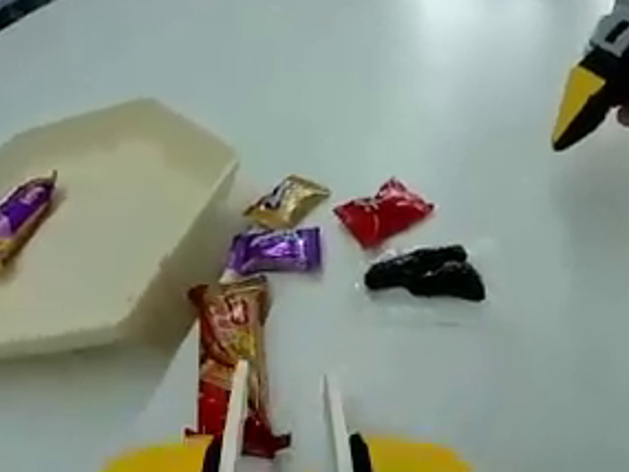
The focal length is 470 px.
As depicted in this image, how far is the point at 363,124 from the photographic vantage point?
0.308 metres

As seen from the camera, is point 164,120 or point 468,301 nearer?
point 468,301

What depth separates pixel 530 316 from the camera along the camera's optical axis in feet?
0.617

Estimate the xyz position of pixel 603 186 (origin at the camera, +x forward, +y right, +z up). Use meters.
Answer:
(0.246, 0.179, 0.030)

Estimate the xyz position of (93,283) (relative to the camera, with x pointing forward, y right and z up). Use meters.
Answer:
(0.214, -0.110, -0.024)

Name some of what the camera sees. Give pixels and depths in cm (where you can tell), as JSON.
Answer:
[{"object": "orange-red snack bar", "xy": [230, 354]}, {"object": "purple candy", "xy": [274, 252], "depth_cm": 21.6}, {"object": "purple-wrapped candy bar", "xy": [9, 223], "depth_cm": 22.5}, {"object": "beige tray", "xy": [146, 228], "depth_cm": 23.9}, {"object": "gold-wrapped candy", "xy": [285, 199], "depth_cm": 24.6}, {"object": "red packet", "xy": [382, 212], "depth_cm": 23.1}]

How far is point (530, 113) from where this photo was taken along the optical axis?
310 millimetres

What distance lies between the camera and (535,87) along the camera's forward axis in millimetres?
341

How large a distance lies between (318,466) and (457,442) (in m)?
0.051

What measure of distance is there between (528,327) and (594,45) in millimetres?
155

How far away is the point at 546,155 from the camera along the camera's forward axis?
271 mm

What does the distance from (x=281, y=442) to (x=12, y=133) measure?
383 mm

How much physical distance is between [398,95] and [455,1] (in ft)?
0.983

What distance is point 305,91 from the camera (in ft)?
1.148

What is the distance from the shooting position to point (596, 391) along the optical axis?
0.517 ft

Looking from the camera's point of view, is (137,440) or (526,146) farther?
(526,146)

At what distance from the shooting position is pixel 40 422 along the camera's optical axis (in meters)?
0.163

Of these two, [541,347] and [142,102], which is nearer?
[541,347]
